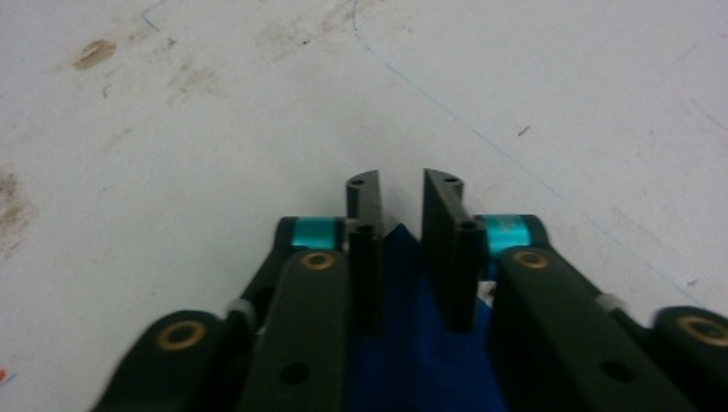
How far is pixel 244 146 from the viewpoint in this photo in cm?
12.4

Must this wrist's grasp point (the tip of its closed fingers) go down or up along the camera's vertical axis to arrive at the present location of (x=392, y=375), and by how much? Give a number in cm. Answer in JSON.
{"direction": "down", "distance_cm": 3.3}

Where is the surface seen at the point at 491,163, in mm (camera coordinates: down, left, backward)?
(-13, -42, -121)

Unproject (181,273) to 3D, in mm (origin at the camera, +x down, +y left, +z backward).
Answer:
(20, 53, -108)

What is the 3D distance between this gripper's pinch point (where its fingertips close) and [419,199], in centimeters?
1.2

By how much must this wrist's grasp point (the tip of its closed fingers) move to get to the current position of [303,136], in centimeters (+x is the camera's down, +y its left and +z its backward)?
(-3.0, 2.9, -1.3)

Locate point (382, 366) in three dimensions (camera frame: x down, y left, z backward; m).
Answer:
(0.038, -0.004, -0.087)

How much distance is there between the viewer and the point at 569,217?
0.113 meters

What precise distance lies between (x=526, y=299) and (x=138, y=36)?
0.537 feet

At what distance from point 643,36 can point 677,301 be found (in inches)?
4.01

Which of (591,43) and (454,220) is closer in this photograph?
(454,220)

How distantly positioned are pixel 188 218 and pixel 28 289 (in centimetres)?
4.7

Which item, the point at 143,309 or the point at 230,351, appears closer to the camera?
the point at 230,351

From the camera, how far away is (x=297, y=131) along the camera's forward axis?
0.415ft

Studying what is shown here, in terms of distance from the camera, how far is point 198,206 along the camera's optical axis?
11.6cm

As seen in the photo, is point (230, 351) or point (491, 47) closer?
point (230, 351)

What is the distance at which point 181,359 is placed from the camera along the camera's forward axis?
52 mm

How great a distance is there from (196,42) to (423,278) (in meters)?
0.125

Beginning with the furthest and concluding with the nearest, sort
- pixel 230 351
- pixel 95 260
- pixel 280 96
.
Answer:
pixel 280 96 > pixel 95 260 > pixel 230 351

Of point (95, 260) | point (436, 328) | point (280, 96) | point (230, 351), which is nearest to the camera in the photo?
point (230, 351)

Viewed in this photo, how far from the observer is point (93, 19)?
149mm

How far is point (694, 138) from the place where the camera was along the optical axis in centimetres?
12.4

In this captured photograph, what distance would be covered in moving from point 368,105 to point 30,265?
0.115 m

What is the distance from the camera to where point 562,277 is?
6.5cm

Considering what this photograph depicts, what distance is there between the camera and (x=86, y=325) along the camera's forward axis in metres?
0.102

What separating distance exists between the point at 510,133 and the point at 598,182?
0.031 metres

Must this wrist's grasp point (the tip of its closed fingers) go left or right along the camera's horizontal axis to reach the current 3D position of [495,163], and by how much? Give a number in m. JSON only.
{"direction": "right", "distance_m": 0.034}
